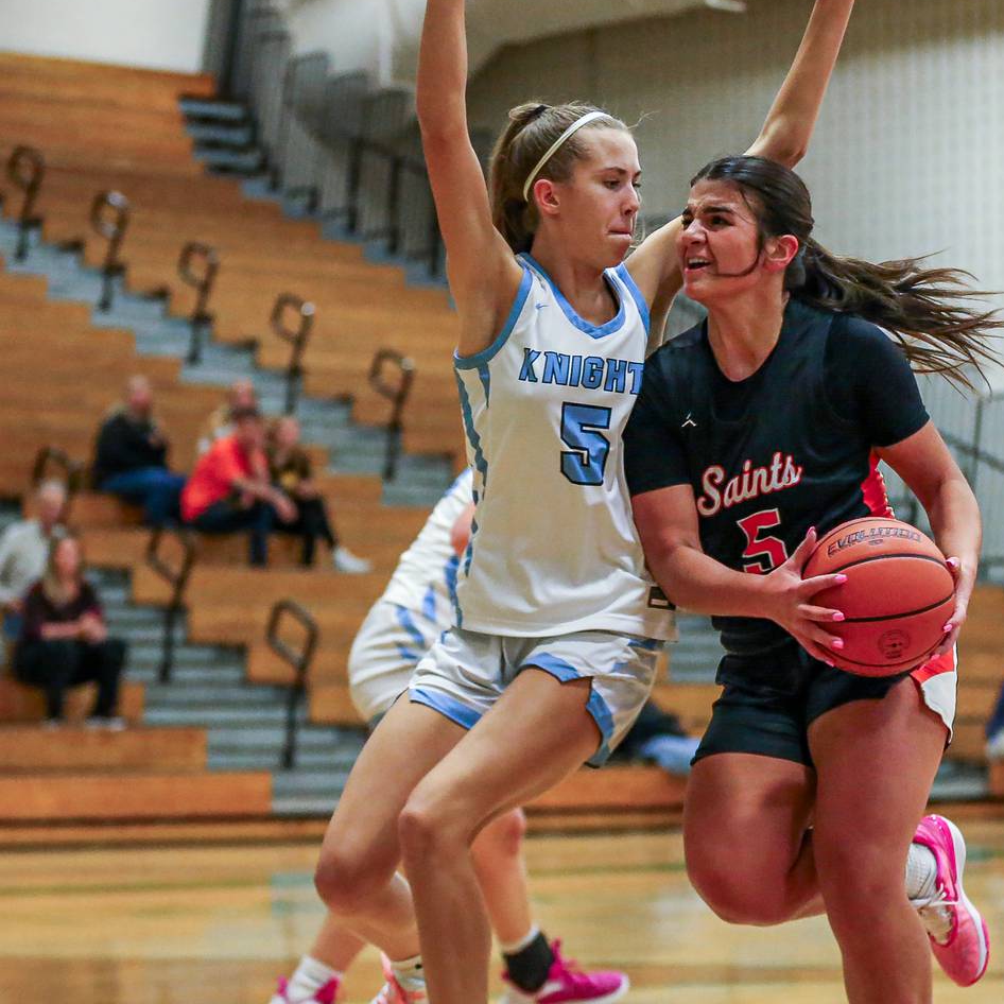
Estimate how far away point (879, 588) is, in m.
4.059
